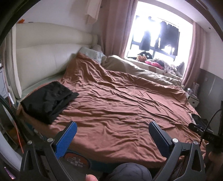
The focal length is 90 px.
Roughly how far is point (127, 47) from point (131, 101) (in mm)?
1431

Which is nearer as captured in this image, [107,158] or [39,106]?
[107,158]

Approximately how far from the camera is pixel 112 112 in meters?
0.49

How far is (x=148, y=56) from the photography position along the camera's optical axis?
1941 mm

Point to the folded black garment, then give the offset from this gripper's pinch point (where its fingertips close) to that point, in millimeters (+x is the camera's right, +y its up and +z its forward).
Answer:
(47, 100), offset (-352, 11, 242)

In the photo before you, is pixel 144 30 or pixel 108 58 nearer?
pixel 108 58

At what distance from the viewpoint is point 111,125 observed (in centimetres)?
40.1

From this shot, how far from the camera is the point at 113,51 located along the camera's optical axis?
5.240ft

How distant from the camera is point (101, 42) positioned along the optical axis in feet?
5.03

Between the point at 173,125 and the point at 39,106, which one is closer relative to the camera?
the point at 39,106

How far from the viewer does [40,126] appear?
29.0 centimetres

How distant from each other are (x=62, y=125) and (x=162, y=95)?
3.296 feet

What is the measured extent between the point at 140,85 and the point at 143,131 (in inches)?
26.74

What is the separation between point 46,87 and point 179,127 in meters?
1.01

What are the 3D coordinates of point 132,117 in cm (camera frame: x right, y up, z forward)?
(12.4, -12.5, 47.9)

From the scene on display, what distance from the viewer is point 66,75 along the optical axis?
2.734 ft

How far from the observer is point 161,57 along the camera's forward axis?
190.2 centimetres

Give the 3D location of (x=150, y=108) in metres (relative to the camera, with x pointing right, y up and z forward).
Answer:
(0.297, -0.093, 0.601)

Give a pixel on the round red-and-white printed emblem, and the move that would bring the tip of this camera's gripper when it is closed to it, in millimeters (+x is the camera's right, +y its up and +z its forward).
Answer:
[75, 159], offset (-183, -294, 195)
